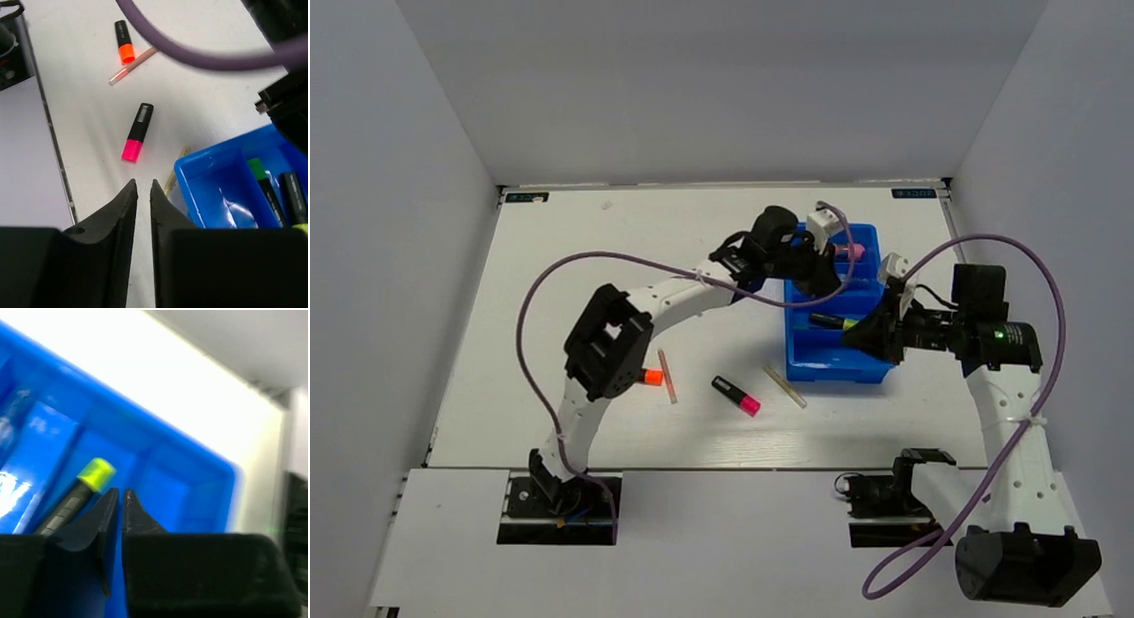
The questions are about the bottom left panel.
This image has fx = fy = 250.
How far apart are the yellow-ended highlighter seen at (77, 495) and point (230, 325) in real space, point to point?
[A] 64.1cm
[B] 38.0cm

B

Is the distance from the camera to point (76, 530) greater than the distance to the yellow-ended highlighter seen at (77, 495)?
[A] No
[B] Yes

A

please estimate depth for point (227, 438)
[A] 42.1cm
[B] 4.9cm
[C] 10.1cm
[D] 20.6cm

A

Please report the distance between the lens and point (45, 586).
[A] 1.0cm
[B] 2.0cm
[C] 3.8cm

C

